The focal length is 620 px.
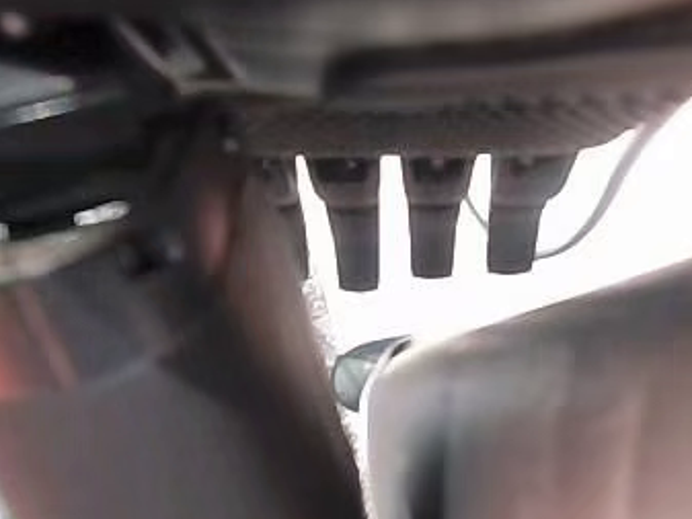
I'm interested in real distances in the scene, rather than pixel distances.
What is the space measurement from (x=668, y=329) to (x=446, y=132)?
3.2 centimetres

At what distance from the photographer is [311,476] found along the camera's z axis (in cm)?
7.4

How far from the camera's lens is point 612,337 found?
0.069 meters

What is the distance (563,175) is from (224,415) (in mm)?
87

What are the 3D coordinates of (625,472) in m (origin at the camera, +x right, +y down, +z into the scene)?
(0.029, 0.022, 0.061)

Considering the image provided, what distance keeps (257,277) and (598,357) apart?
4.0 cm

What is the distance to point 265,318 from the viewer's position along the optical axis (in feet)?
0.218

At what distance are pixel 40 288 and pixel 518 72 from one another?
1.79 inches

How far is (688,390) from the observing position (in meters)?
0.059

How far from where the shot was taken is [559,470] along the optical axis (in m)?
0.068

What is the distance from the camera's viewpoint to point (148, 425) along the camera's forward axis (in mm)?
61

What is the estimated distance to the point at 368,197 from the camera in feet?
0.487

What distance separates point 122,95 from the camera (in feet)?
0.180

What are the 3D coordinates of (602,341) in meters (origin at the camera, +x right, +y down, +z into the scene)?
(0.030, 0.010, 0.070)

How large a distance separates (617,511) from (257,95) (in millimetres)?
55

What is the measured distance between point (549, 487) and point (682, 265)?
3.0 cm

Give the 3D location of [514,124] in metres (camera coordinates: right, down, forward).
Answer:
(0.018, -0.015, 0.068)

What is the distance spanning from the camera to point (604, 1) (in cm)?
5.0
